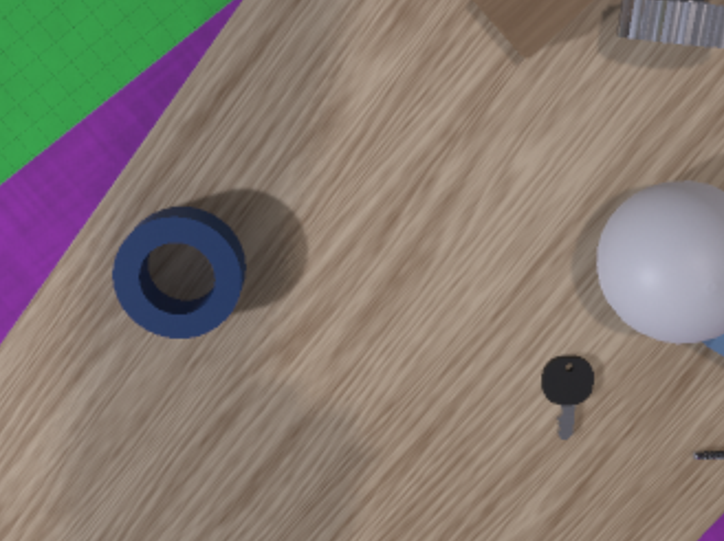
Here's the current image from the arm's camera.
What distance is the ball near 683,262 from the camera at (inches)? 13.5 inches
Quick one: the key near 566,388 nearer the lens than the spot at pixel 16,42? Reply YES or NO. YES
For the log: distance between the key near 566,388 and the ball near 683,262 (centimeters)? 10.2 centimeters
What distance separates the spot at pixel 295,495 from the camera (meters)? 0.442 meters
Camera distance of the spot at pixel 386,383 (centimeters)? 42.5 centimeters
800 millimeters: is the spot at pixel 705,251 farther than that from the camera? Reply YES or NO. NO
